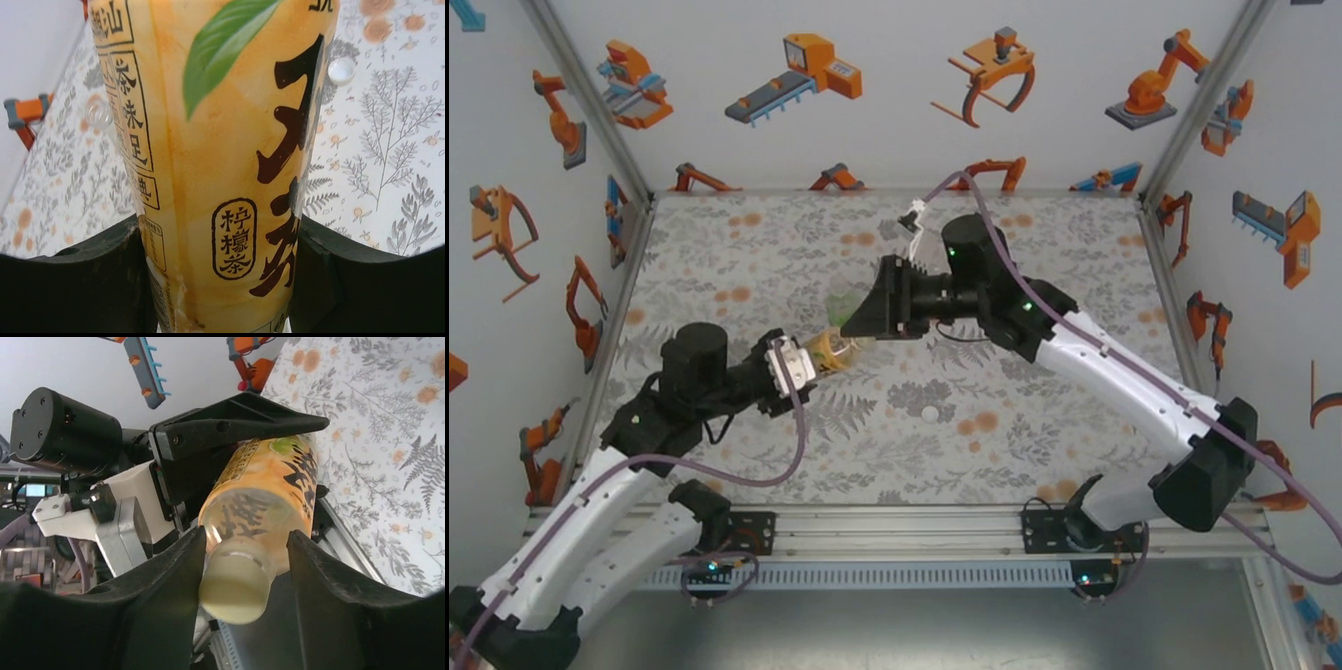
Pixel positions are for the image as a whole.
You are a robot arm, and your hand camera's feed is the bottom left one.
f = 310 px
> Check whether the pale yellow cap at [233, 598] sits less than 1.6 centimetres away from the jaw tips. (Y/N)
N
